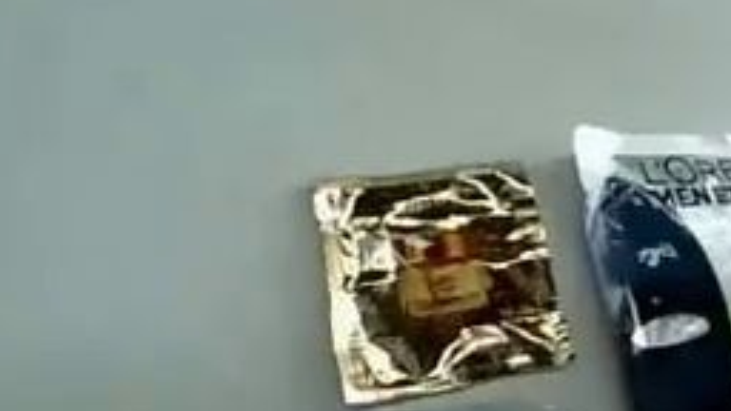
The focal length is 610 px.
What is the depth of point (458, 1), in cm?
20.7
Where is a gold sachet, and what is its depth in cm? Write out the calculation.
Position in the image: (438, 258)
Edge pixels: (328, 295), (548, 261)
Span in the image = √((548 - 328)² + (295 - 261)²) = 223 px
True span ≈ 6.3 cm
Distance from the camera = focal length × true span / span in the image = 610 × 6.3 / 223 = 17.2 cm
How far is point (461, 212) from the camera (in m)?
0.17
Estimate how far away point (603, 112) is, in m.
0.20
